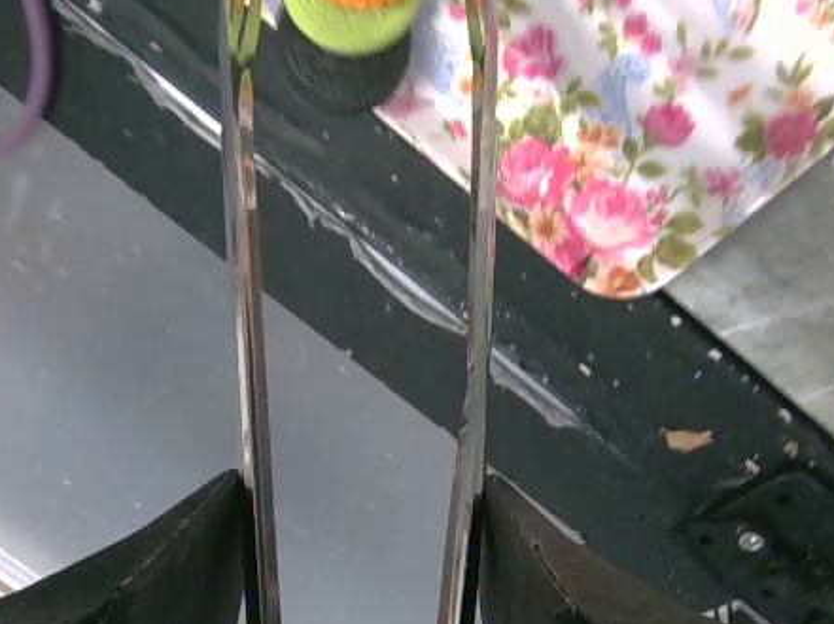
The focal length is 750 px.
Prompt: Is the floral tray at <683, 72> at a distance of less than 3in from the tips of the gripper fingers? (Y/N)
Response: N

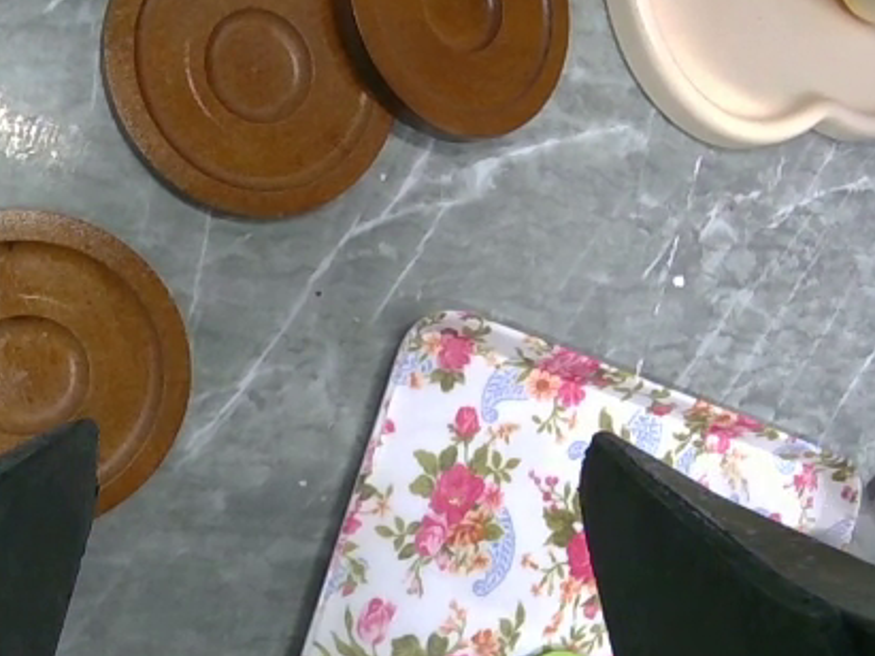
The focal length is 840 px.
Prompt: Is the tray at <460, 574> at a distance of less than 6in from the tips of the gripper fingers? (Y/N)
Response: N

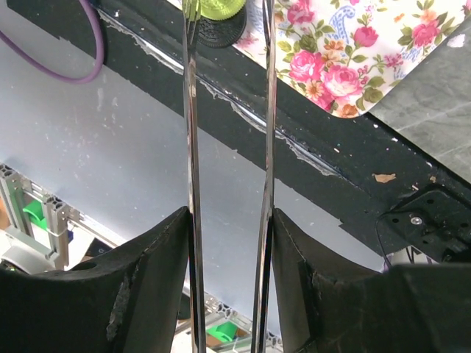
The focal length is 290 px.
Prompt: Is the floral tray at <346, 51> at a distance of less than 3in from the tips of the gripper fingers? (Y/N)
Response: N

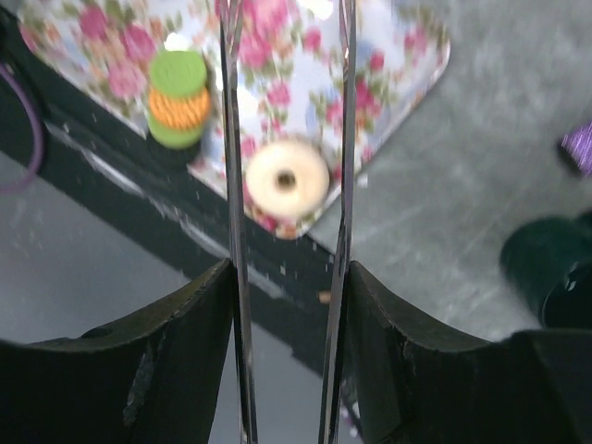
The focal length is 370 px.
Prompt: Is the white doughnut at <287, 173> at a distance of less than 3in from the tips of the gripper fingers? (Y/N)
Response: N

